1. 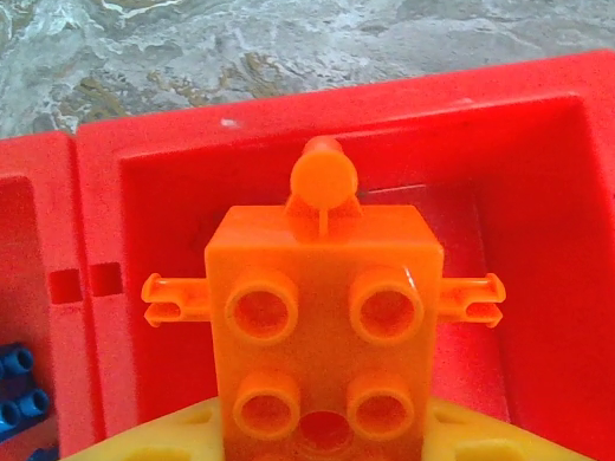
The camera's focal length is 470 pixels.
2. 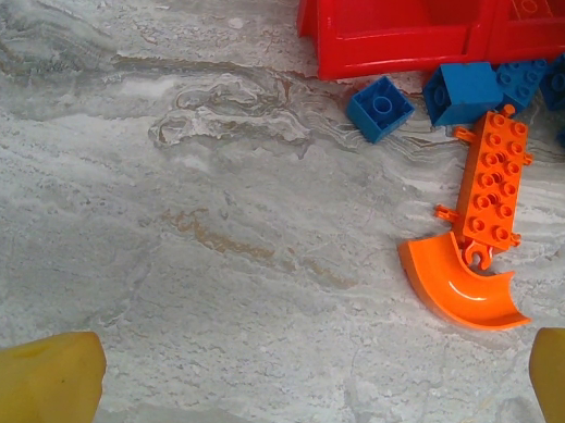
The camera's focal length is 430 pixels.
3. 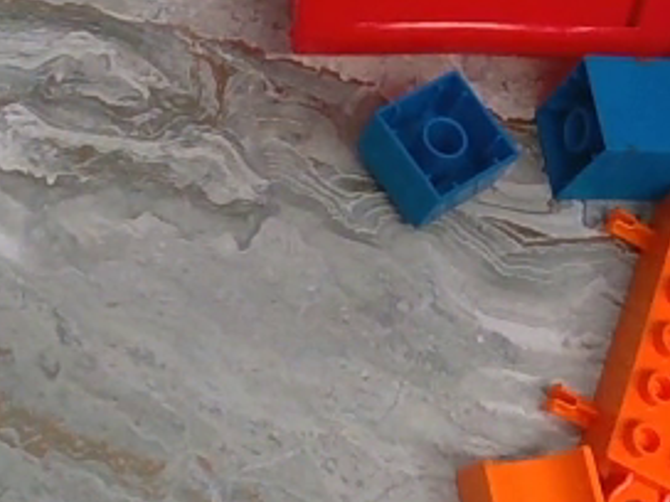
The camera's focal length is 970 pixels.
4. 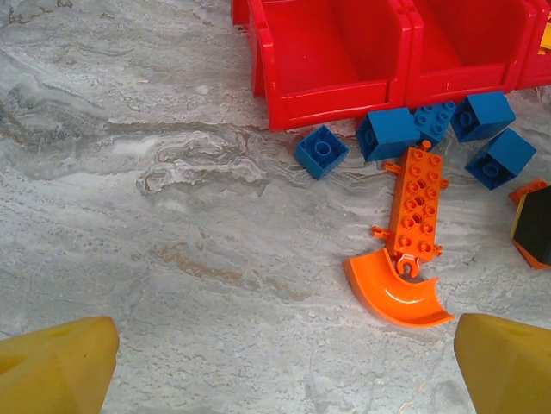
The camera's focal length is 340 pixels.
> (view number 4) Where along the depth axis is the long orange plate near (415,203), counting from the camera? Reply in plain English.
From the lens, the long orange plate near (415,203) is about 27.2 centimetres away.
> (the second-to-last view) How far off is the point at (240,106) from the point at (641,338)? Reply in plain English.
As the crow flies, the point at (641,338) to the point at (240,106) is 13.3 centimetres.
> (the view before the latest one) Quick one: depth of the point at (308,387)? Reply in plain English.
The estimated depth of the point at (308,387) from the camera is 26.0 centimetres.
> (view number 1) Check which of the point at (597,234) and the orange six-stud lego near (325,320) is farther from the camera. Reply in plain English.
Checking the point at (597,234) against the orange six-stud lego near (325,320), the farther from the camera turns out to be the point at (597,234).
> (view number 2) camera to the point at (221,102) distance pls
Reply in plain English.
Looking through the camera, the point at (221,102) is about 29.1 centimetres away.
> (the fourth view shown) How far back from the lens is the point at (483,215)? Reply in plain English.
Along the camera's viewing axis, the point at (483,215) is 30.0 centimetres out.
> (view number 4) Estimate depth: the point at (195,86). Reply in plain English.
Seen from the camera, the point at (195,86) lies at a depth of 31.1 centimetres.
